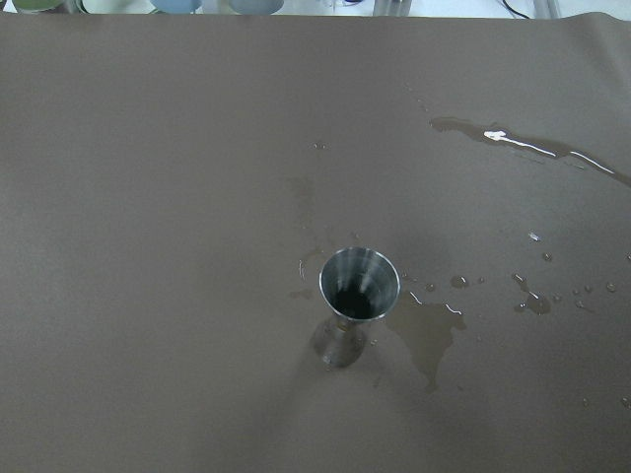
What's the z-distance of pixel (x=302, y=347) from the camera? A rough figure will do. Approx. 36 centimeters.
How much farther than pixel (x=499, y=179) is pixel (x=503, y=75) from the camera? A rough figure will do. Approx. 8 centimeters.
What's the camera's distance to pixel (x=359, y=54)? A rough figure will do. Approx. 54 centimeters.
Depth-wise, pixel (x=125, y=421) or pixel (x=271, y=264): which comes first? Pixel (x=125, y=421).
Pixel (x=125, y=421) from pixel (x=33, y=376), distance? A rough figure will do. Approx. 8 centimeters.
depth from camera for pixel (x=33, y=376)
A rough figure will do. Approx. 34 centimeters.
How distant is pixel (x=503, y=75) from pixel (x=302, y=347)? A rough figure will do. Approx. 40 centimeters.
